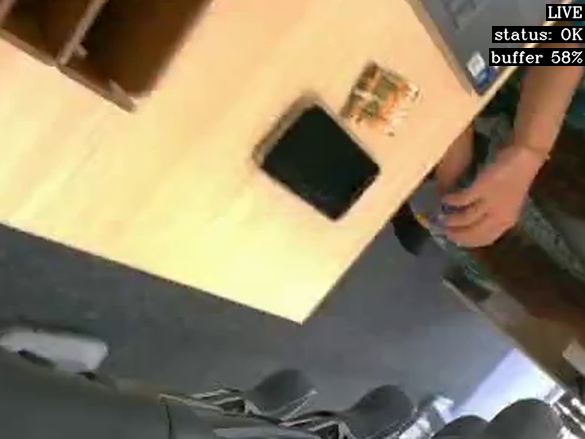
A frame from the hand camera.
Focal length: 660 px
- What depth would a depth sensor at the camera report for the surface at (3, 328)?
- 5 feet
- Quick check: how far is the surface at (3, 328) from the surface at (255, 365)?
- 3 feet
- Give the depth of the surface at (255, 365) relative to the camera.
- 8 feet
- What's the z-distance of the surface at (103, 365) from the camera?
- 6 feet
